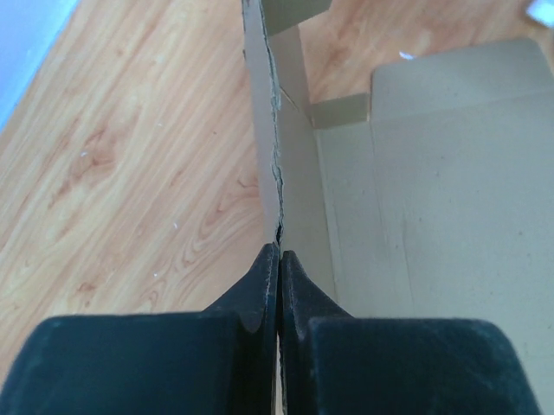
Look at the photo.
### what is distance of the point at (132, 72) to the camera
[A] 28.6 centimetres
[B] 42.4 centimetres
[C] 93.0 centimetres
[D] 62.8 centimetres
[B] 42.4 centimetres

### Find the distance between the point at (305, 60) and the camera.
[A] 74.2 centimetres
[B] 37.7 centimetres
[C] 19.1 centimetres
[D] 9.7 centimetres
[B] 37.7 centimetres

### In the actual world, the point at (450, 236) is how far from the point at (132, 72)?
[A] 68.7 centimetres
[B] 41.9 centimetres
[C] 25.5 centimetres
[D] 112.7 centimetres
[B] 41.9 centimetres

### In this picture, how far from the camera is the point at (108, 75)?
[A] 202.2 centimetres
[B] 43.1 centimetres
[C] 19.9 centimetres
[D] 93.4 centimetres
[B] 43.1 centimetres

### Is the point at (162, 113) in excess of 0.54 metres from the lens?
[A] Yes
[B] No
[B] No

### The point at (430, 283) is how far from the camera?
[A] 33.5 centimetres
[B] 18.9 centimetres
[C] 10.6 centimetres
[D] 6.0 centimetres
[A] 33.5 centimetres

